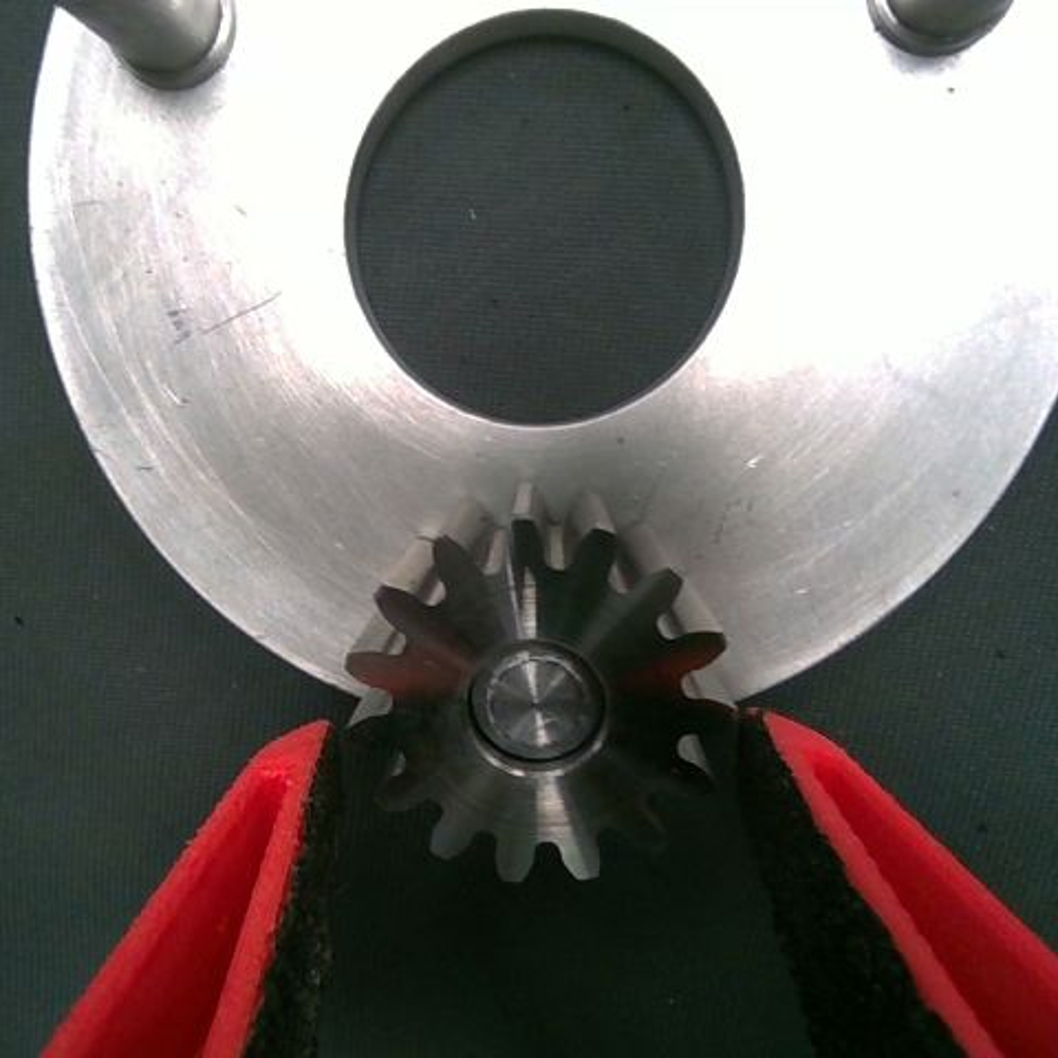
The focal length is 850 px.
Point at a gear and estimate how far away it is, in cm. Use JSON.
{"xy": [538, 706], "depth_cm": 9.1}
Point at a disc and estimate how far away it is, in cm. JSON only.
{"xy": [862, 397], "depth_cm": 10.8}
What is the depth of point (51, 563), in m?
0.128
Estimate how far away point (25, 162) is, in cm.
11.7
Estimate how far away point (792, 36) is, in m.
0.102
